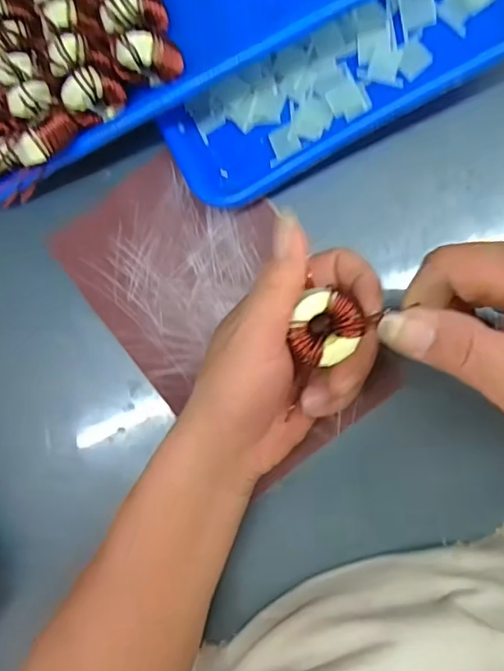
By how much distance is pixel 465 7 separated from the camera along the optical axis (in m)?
0.324

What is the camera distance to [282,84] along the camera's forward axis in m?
0.353

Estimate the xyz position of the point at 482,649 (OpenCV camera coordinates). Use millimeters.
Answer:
(118, 161, 270)

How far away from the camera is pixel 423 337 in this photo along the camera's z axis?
0.215 metres

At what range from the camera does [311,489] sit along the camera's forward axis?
362 mm

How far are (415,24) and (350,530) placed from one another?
0.333 metres

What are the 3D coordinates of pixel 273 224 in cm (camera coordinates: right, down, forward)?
(1.5, -7.8, 36.9)

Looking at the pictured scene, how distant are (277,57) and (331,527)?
31.9cm

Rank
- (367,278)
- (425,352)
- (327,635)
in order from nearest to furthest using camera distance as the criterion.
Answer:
(425,352) < (367,278) < (327,635)

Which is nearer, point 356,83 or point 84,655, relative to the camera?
point 84,655

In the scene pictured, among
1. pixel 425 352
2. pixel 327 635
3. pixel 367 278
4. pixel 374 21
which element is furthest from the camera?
pixel 374 21

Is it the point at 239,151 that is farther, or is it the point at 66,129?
the point at 239,151

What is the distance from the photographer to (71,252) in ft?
1.238

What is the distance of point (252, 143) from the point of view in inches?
14.31

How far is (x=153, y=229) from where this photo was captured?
0.376 metres

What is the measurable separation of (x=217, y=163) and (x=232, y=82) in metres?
0.053

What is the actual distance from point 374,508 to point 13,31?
38.7 cm

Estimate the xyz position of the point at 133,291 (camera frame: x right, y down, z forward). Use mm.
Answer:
(-84, -31, 375)

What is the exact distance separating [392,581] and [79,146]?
13.13 inches

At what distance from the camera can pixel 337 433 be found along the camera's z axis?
353mm

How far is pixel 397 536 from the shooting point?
354mm

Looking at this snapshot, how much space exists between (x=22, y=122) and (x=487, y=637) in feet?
1.361

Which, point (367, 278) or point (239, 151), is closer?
point (367, 278)
